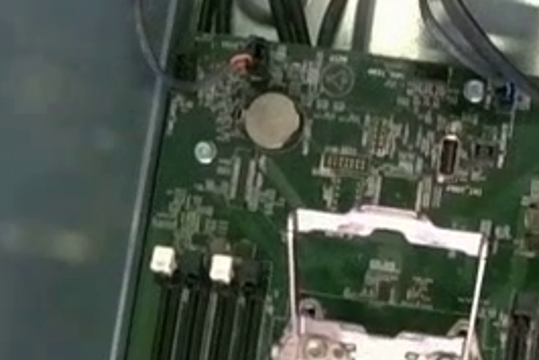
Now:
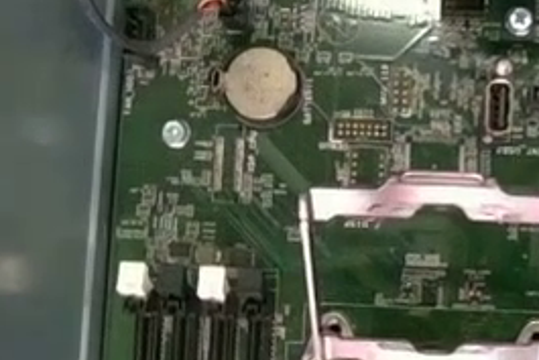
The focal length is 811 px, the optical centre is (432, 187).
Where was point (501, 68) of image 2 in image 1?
[453, 127]
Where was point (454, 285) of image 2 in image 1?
[404, 287]
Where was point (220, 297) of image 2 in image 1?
[226, 279]
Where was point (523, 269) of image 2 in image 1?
[457, 281]
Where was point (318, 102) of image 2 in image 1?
[314, 138]
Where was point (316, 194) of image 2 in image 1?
[300, 213]
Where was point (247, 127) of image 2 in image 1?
[258, 152]
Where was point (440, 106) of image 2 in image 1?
[407, 150]
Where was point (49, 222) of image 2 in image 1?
[107, 212]
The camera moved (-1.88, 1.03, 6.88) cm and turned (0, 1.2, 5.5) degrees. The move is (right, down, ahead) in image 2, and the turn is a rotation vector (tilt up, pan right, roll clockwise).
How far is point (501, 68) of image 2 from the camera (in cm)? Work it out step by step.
Match in image 1: (453, 127)
Lens distortion: small
With the camera's turn undone = (453, 127) rotated by (0, -1.2, -5.5) degrees = (430, 126)
Shift in x = 430 - 501 = -71 px
Pixels from centre = 430 - 432 = -2 px
Depth = (focal length * move right - pixels from centre * move ahead) / shift = (811 * (-1.88) - (-2) * 6.88) / (-71) = (-1524.68 - (-13.76)) / (-71) = -1510.92 / (-71) = 21.3 cm
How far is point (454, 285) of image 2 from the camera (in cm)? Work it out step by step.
Match in image 1: (404, 287)
Lens distortion: small
With the camera's turn undone = (404, 287) rotated by (0, -1.2, -5.5) degrees = (397, 290)
Shift in x = 397 - 454 = -57 px
Pixels from centre = 397 - 432 = -35 px
Depth = (focal length * move right - pixels from centre * move ahead) / shift = (811 * (-1.88) - (-35) * 6.88) / (-57) = (-1524.68 - (-240.8)) / (-57) = -1283.88 / (-57) = 22.5 cm
